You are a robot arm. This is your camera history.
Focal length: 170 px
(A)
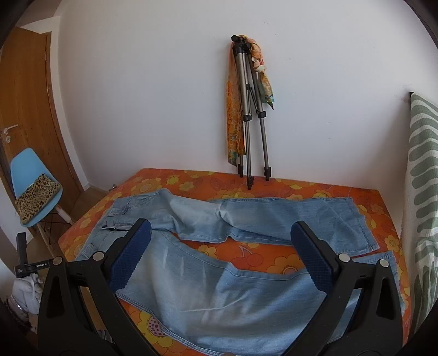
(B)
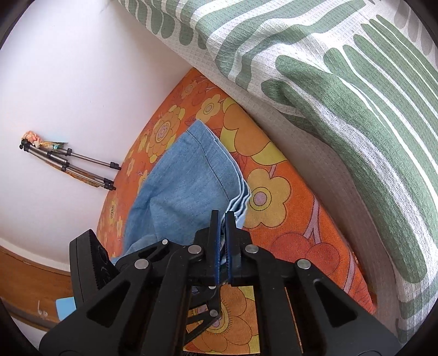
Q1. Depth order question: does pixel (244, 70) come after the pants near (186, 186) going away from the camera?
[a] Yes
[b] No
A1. [b]

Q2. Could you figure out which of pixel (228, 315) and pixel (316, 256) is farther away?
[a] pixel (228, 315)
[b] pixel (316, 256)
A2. [a]

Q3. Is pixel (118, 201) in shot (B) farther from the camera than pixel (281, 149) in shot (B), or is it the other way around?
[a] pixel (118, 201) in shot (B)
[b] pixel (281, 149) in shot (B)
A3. [a]

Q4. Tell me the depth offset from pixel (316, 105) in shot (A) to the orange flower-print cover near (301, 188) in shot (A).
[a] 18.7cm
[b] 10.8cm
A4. [b]

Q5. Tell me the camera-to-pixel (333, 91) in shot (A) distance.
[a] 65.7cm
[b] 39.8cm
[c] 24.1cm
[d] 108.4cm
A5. [b]

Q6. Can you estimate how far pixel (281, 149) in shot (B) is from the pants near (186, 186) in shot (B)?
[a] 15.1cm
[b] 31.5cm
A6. [a]

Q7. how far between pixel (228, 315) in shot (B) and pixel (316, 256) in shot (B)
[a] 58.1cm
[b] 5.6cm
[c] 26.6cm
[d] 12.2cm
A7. [d]

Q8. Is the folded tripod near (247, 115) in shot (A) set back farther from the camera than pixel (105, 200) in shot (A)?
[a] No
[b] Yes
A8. [a]

